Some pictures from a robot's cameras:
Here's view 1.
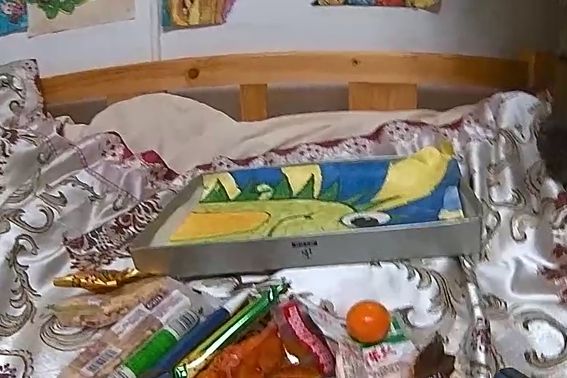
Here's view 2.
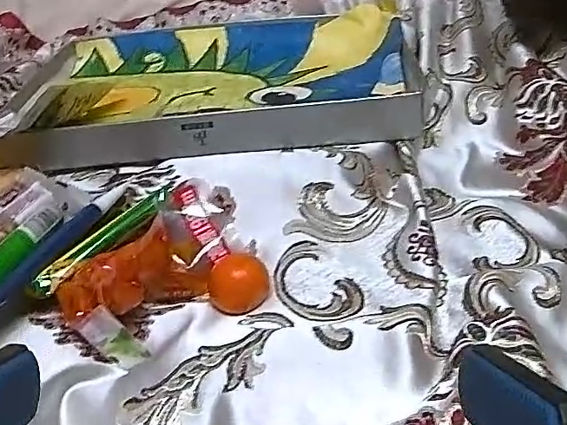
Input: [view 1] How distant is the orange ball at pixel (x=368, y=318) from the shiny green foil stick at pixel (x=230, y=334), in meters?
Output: 0.103
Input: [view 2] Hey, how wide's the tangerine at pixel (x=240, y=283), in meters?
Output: 0.033
